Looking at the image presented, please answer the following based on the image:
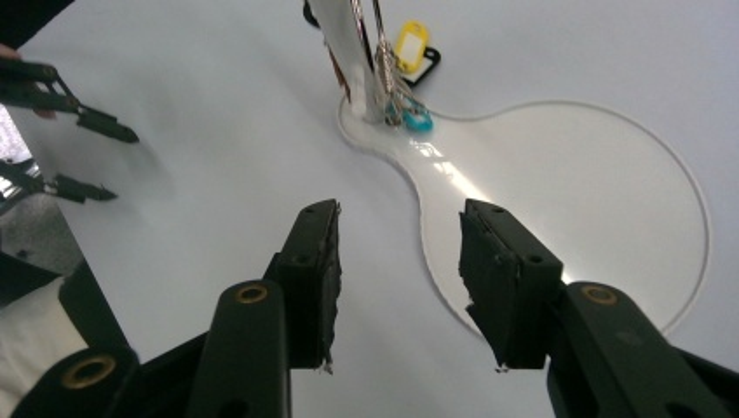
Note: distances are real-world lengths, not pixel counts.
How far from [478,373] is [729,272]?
0.160 m

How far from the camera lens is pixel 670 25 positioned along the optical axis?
0.260m

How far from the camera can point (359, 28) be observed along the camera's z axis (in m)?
0.188

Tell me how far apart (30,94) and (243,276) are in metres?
0.183

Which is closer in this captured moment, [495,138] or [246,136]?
[495,138]

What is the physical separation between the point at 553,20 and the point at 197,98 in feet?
0.959

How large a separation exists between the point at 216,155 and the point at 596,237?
0.287 meters

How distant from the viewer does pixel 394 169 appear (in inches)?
10.97

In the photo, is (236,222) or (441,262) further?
(236,222)

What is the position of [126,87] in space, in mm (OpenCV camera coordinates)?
(-223, -111, 346)

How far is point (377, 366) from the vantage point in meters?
0.254

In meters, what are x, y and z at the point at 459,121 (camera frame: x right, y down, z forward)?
(0.065, -0.063, 0.273)

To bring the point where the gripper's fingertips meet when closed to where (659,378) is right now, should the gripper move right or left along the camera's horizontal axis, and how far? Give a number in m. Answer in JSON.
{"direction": "right", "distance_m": 0.030}

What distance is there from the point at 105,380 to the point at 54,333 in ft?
1.477

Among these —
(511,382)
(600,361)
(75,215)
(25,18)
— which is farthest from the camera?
(25,18)

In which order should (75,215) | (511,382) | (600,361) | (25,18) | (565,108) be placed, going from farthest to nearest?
(25,18)
(75,215)
(565,108)
(511,382)
(600,361)

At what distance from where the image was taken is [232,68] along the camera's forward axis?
0.327 m

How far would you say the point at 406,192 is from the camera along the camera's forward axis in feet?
0.898

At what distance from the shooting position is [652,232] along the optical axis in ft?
0.763

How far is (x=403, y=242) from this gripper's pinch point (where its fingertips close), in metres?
0.157

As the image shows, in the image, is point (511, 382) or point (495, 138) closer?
point (511, 382)

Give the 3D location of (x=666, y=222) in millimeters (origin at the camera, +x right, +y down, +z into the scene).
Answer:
(184, 8, 232)

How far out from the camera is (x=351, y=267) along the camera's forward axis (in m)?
0.271

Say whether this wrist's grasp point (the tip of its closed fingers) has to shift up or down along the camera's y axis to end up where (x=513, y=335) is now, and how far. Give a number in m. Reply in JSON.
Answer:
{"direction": "down", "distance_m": 0.018}

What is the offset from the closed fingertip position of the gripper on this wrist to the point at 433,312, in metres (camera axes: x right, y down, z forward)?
(0.034, 0.063, 0.141)

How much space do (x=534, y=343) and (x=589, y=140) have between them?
224 millimetres

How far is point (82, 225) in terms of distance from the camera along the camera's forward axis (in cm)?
32.7
